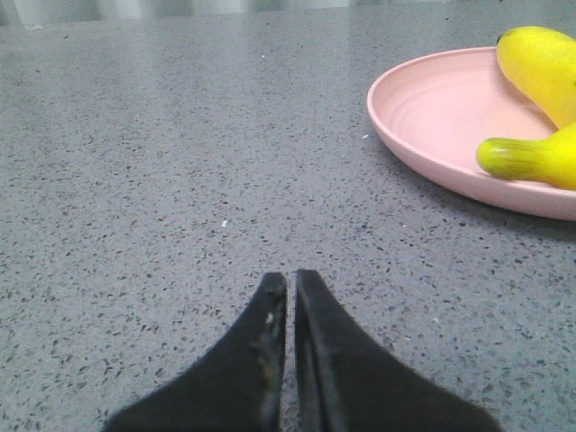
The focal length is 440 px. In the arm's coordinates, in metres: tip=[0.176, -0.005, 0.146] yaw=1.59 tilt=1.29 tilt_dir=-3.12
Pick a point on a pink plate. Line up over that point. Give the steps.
Pink plate: pixel (432, 117)
Going straight down, the gripper lands at: (286, 409)
Gap right in the picture: about 0.099 m
Gap up in the picture: about 0.199 m
Picture right, in the arm's axes = (cos(yaw), sin(yaw)) = (cos(1.59), sin(1.59)) = (-0.019, 1.000)
Picture up, in the arm's axes = (-sin(yaw), cos(yaw)) = (-1.000, -0.019)
Move = gap right * picture right + gap up * picture up = 0.099 * (-0.019, 1.000) + 0.199 * (-1.000, -0.019) = (-0.201, 0.095) m
New position = tip + move = (0.176, -0.005) + (-0.201, 0.095) = (-0.025, 0.090) m
Distance to move = sqrt((-0.201)^2 + 0.095^2) = 0.222 m
Lined up already (within 0.02 m)? 0.222 >= 0.02, so no
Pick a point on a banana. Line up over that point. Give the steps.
Banana: pixel (545, 76)
Going straight down, the gripper lands at: (286, 409)
Gap right in the picture: about 0.153 m
Gap up in the picture: about 0.180 m
Picture right, in the arm's axes = (cos(yaw), sin(yaw)) = (cos(1.59), sin(1.59)) = (-0.019, 1.000)
Picture up, in the arm's axes = (-sin(yaw), cos(yaw)) = (-1.000, -0.019)
Move = gap right * picture right + gap up * picture up = 0.153 * (-0.019, 1.000) + 0.180 * (-1.000, -0.019) = (-0.183, 0.150) m
New position = tip + move = (0.176, -0.005) + (-0.183, 0.150) = (-0.007, 0.145) m
Distance to move = sqrt((-0.183)^2 + 0.150^2) = 0.237 m
Lined up already (within 0.02 m)? 0.237 >= 0.02, so no
